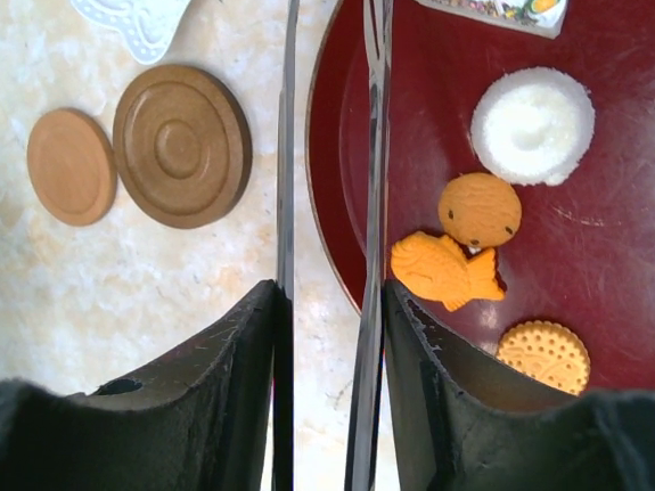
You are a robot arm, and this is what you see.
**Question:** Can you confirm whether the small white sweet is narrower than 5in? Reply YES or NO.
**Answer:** YES

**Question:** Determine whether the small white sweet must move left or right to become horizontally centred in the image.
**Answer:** Left

